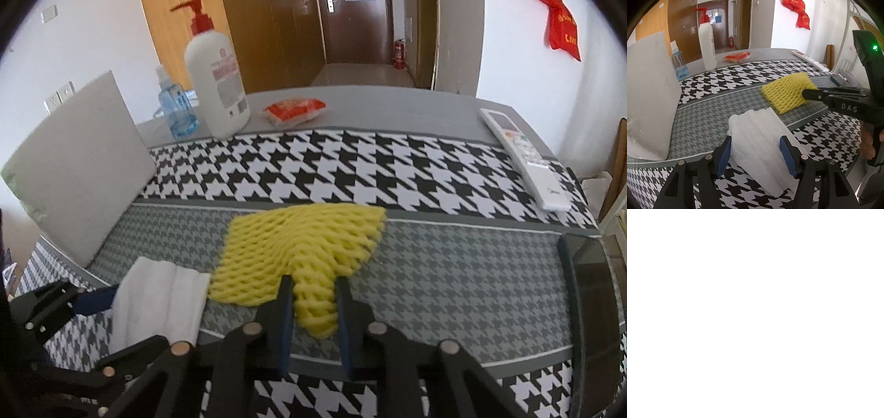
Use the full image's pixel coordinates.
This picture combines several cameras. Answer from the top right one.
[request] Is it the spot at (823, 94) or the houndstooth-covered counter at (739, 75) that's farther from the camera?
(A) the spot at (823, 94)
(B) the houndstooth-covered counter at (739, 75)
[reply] B
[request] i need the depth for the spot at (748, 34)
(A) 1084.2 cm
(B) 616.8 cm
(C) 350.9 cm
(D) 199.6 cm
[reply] D
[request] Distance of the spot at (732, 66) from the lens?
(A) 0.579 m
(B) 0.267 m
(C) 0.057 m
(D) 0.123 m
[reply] B
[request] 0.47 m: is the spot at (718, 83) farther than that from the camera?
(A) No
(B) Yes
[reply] A
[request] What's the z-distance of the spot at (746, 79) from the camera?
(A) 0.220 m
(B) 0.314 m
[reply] A
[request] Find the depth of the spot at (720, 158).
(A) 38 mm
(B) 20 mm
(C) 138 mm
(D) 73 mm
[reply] D
